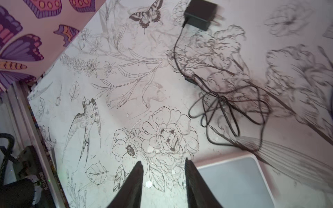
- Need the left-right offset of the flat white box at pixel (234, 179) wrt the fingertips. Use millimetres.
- 102 mm to the right
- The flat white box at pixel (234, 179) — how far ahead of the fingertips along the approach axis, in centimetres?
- approximately 3.8 cm
